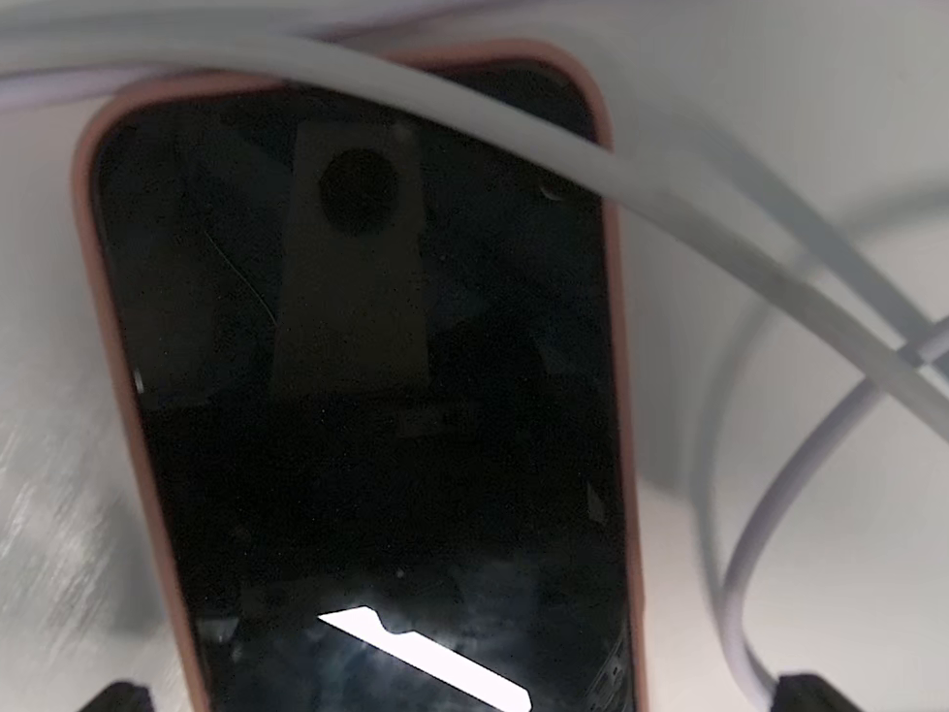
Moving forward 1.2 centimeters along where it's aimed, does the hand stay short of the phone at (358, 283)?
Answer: yep
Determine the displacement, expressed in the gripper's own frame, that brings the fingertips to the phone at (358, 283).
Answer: Move 1.6 centimeters left, 4.7 centimeters up and 2.8 centimeters forward.
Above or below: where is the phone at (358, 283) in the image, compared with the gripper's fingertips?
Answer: The phone at (358, 283) appears above the gripper's fingertips in the image.
